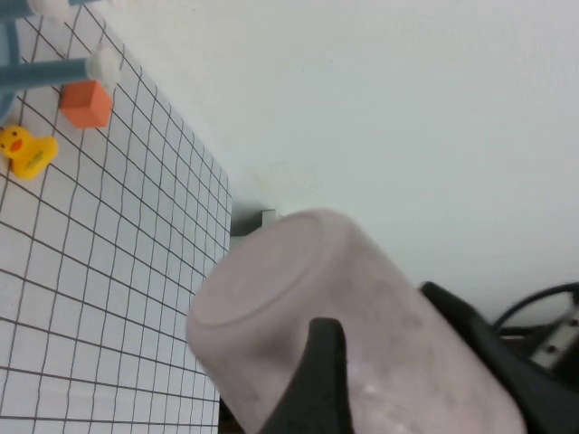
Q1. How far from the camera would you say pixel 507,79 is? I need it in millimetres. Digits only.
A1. 725

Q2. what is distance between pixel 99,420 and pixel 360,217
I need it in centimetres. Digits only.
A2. 64.3

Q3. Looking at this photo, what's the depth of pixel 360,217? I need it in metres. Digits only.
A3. 1.086

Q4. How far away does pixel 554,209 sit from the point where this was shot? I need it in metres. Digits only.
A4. 1.043

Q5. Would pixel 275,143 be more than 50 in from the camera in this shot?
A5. nope

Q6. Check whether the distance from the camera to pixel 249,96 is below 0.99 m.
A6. yep

